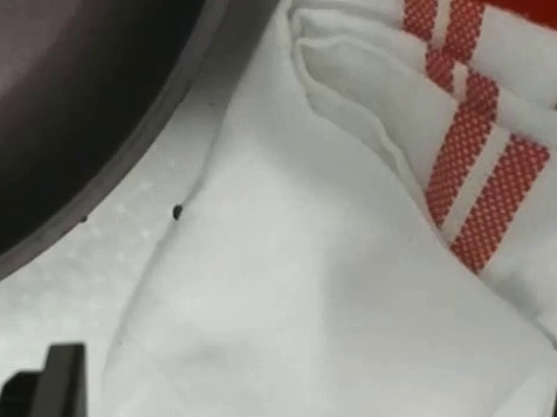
Along the camera's depth axis, how much farther is the spot at (68, 29) than the spot at (158, 74)? Round it. Answer in a sentence.
=> I'd say 0.04 m.
Judging from the image, how far is the spot at (5, 84) from the spot at (412, 65)? Round it. Tell me briefly.
=> ~0.13 m
Distance between the spot at (63, 374) and the spot at (525, 241) please
Round it. Tell me briefly.
=> Roughly 0.14 m in a straight line.
the depth at the spot at (448, 332)? Round it. Tell me briefly.
=> Around 0.27 m.
Give me the depth of the spot at (412, 65). Round it. Tell me briefly.
=> Approximately 0.24 m.
